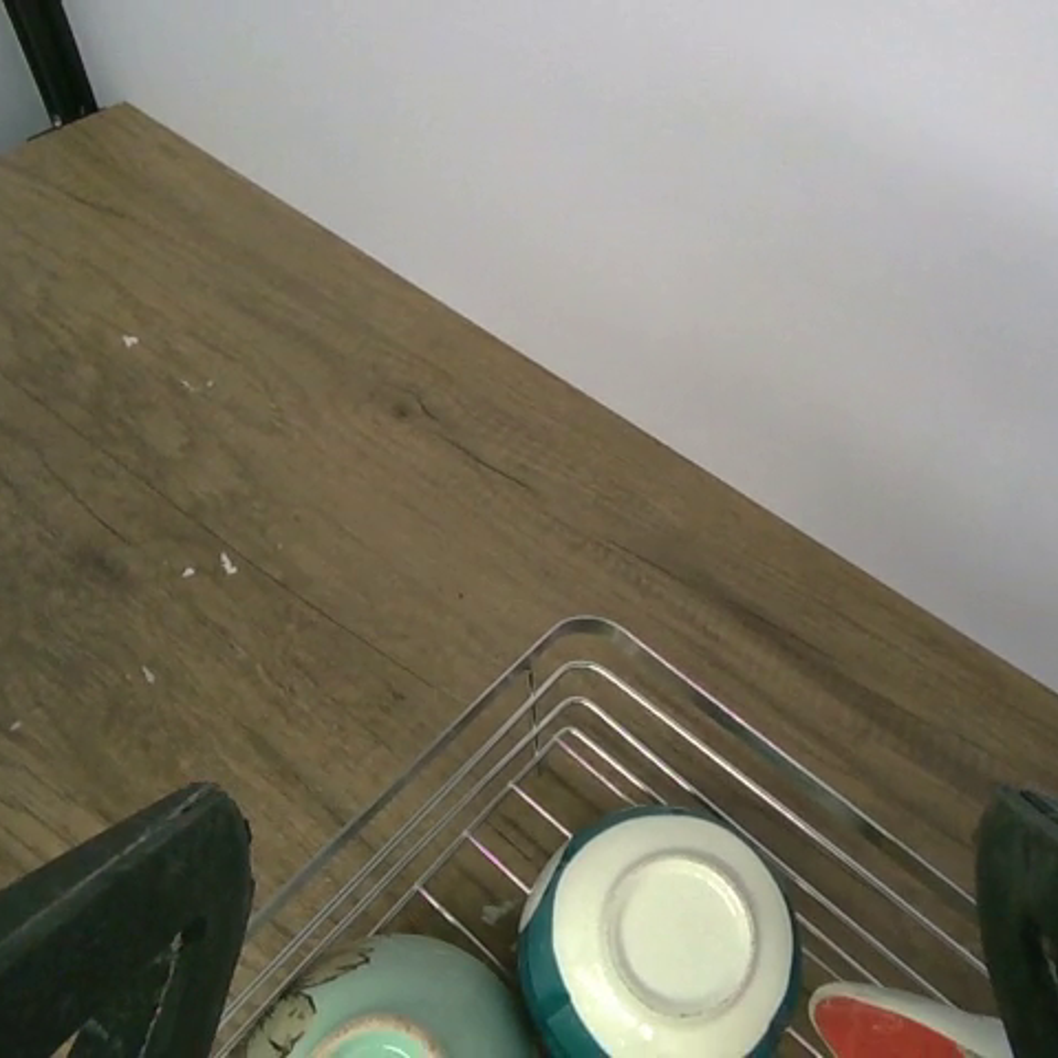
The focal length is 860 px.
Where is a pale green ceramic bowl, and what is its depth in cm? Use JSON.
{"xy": [395, 997], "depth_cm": 30.3}
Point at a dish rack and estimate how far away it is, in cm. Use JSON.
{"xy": [591, 728], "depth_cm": 44.7}
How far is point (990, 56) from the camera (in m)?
0.314
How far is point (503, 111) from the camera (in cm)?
46.4
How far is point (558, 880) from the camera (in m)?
0.328
